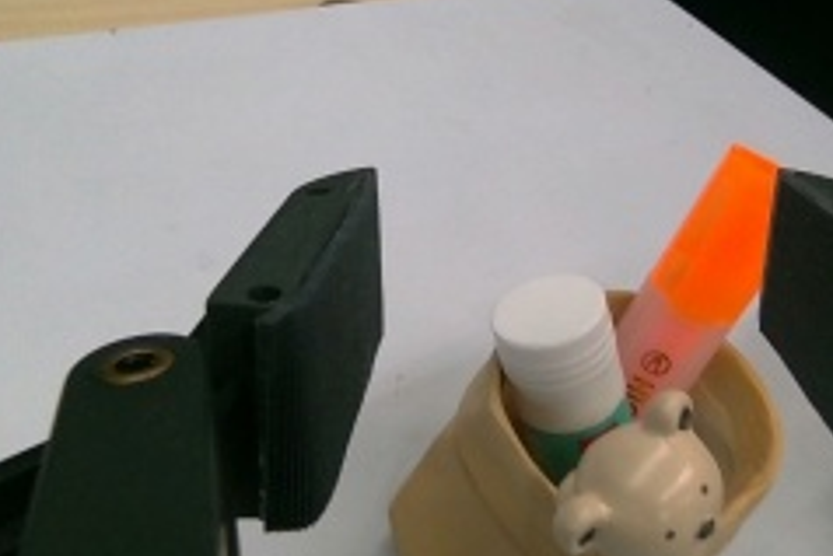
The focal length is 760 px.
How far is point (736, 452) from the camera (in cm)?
19.6
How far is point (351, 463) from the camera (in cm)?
22.6
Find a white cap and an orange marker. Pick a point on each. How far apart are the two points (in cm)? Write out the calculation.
White cap: pixel (554, 316), depth ≈ 16.2 cm
Orange marker: pixel (701, 281), depth ≈ 18.3 cm
Offset across the image ≈ 3.7 cm
Depth offset = 18.3 - 16.2 = 2.1 cm
Straight-line distance = sqrt(offset across the image^2 + depth offset^2) = sqrt(3.7^2 + 2.1^2) = 4.3 cm
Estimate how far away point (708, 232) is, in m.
0.18
